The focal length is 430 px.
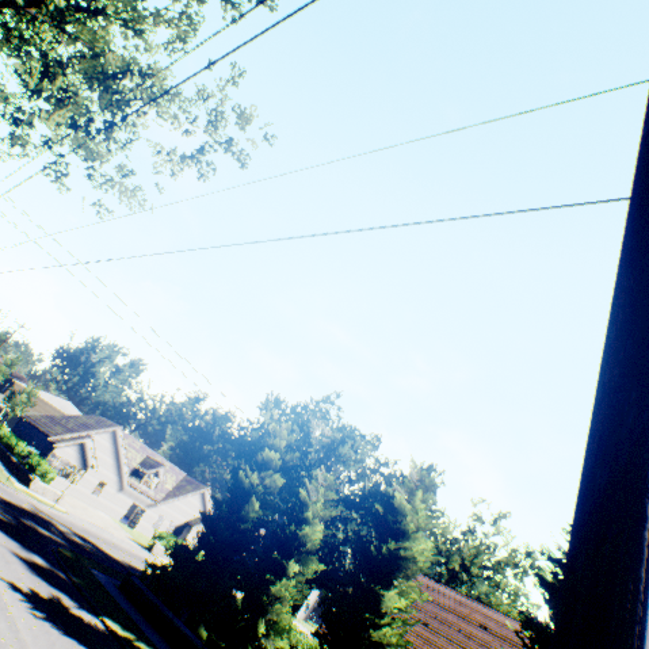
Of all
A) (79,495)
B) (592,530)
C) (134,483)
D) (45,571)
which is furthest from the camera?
(134,483)

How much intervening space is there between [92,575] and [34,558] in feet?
11.5

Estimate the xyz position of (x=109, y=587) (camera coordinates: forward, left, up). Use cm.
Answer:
(2066, 1015, -1221)

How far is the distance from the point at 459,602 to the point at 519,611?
29.0 feet

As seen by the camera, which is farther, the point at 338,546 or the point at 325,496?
the point at 338,546

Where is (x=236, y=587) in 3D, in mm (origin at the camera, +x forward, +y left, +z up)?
(21944, 4402, -12803)

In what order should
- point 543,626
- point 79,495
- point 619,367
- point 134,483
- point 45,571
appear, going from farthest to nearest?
point 134,483
point 79,495
point 45,571
point 543,626
point 619,367

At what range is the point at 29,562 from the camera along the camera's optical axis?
17.4 m

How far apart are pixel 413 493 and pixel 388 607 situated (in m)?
4.16

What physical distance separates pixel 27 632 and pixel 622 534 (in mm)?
16089

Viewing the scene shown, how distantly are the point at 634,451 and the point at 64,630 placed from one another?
1763 cm

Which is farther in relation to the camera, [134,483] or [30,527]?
[134,483]

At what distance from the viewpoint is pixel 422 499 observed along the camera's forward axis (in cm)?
1897

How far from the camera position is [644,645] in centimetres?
117

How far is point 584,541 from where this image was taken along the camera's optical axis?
1341 millimetres

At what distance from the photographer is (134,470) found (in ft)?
164

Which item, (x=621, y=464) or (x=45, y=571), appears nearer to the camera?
(x=621, y=464)

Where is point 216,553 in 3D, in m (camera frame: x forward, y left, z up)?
(21.90, 5.42, -11.19)

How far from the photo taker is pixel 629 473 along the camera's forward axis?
1.39 meters

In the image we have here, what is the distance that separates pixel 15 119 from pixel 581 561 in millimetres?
21676

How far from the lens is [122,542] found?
35.1m

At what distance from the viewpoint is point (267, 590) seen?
1922cm

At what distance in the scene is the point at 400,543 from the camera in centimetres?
1809
